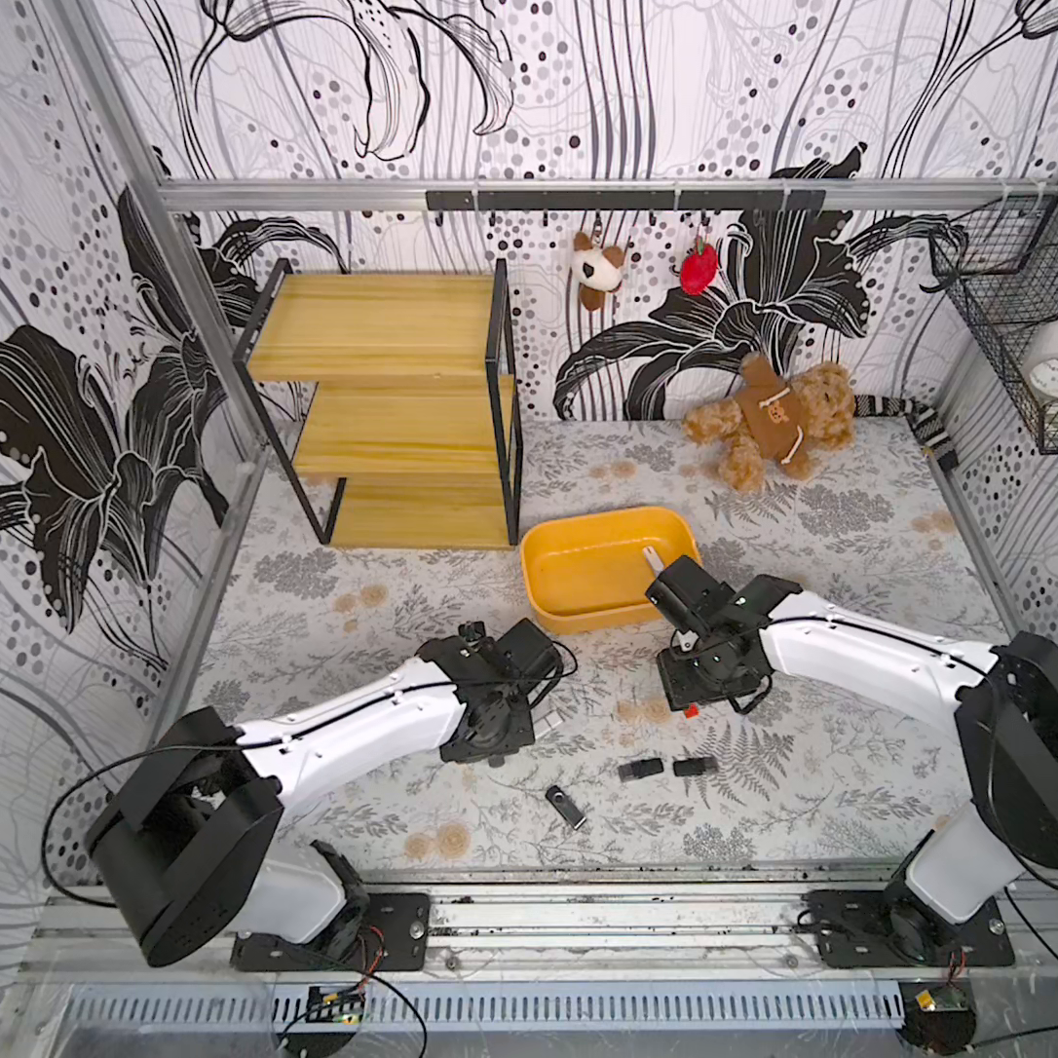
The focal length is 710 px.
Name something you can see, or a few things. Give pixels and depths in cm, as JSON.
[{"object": "black silver swivel usb drive", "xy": [571, 813], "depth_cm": 82.5}, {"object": "black usb drive clear cap", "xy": [631, 771], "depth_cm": 86.0}, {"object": "brown teddy bear", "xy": [777, 420], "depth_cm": 113.3}, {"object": "black connector box", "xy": [940, 1013], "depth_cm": 72.5}, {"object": "white slotted cable duct", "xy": [588, 1004], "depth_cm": 71.6}, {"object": "striped black white object", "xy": [925, 422], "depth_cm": 123.1}]
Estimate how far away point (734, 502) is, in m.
1.13
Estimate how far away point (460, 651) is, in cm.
63.3
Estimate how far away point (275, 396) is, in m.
1.23
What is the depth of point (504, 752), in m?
0.76
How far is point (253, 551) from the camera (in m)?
1.07
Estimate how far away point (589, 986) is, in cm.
72.5
